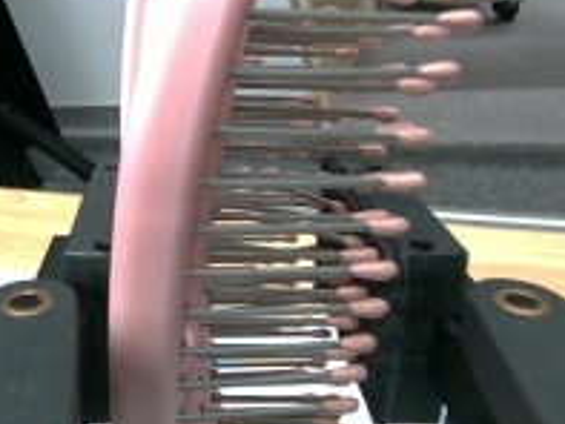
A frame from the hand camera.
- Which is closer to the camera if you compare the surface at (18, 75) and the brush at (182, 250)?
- The brush at (182, 250) is the nearer one.
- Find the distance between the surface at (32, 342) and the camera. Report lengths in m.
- The surface at (32, 342) sits about 0.065 meters away.
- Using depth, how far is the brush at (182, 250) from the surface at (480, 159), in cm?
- Around 135.9 centimeters, point to point.
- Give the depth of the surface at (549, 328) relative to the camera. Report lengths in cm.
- The camera is 7.5 centimeters from the surface at (549, 328).
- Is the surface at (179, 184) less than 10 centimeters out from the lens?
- yes
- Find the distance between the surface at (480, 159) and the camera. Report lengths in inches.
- Close to 53.4 inches.
